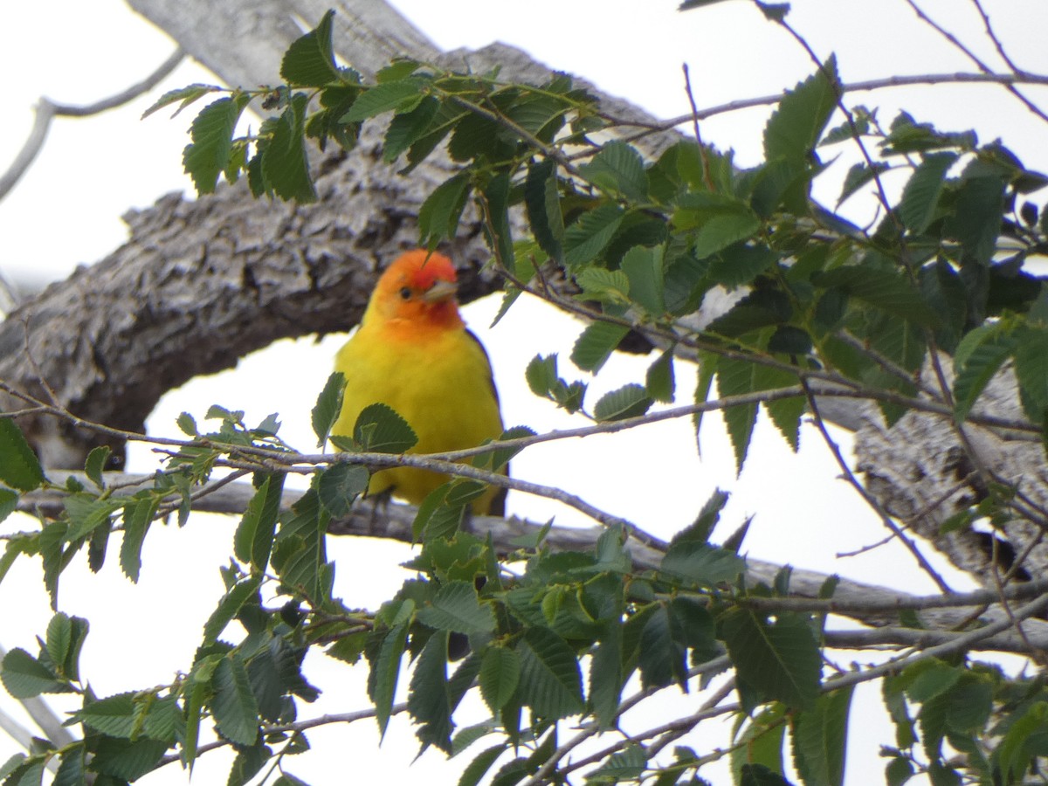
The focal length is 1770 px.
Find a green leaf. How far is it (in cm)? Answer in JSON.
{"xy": [880, 292], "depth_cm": 58.4}
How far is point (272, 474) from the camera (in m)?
0.610
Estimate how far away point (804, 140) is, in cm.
58.6
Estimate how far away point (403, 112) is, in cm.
61.0
